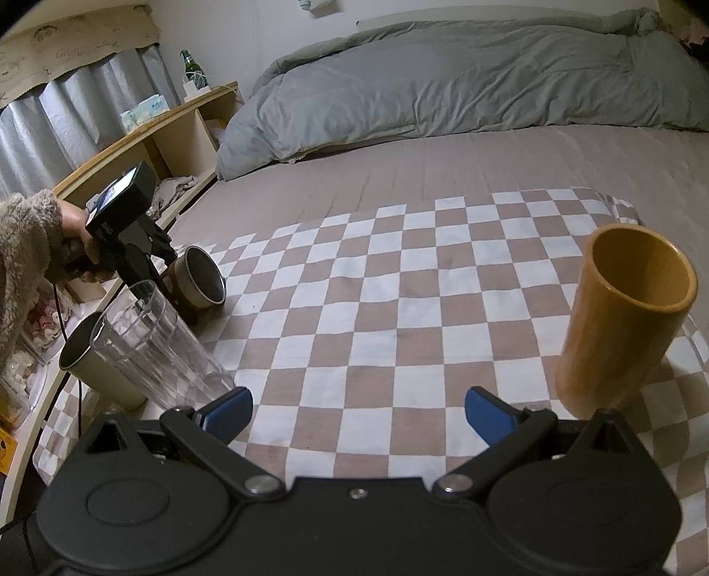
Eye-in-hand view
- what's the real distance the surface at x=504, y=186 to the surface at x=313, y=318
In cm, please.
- 47.3 cm
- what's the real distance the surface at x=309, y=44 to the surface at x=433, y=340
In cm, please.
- 132.1 cm
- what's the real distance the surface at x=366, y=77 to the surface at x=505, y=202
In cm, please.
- 74.1 cm
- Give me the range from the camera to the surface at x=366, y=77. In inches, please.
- 32.7 in
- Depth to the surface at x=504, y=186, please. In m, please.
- 0.570 m
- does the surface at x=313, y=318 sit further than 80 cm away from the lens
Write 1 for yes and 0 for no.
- 0
